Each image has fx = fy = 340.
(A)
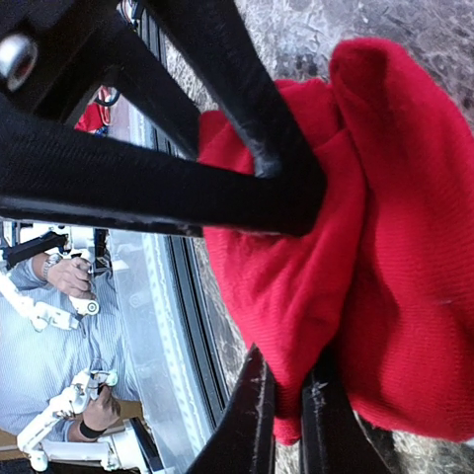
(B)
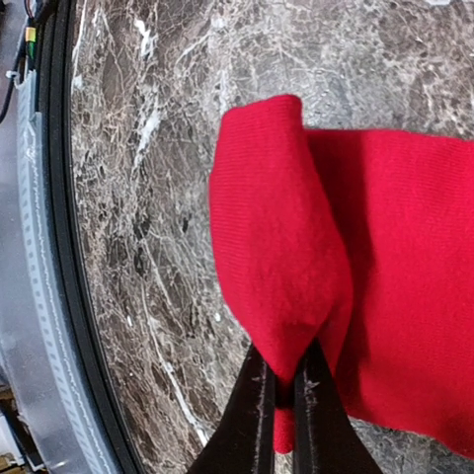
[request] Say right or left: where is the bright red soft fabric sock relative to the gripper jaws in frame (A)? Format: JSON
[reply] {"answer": "right"}
